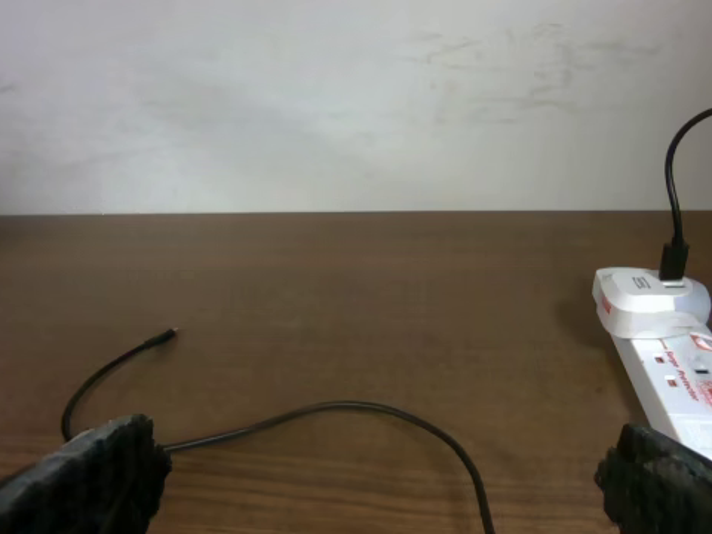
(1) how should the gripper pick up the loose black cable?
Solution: Pinch gently behind its connector
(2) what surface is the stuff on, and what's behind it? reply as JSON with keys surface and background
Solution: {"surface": "brown wood-grain tabletop", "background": "scuffed whitish wall"}
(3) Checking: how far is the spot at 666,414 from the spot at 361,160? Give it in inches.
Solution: Roughly 17.3 inches
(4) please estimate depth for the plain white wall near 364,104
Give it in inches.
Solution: Roughly 22.7 inches
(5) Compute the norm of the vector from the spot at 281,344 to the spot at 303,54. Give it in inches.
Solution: Roughly 13.6 inches
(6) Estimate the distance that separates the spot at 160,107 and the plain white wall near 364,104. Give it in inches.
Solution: Roughly 10.1 inches
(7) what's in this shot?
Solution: A black cable with a loose end lies on a brown wood-look surface between two dark gripper fingers, with a white power strip on the right that has a white adapter and another black cable plugged in.
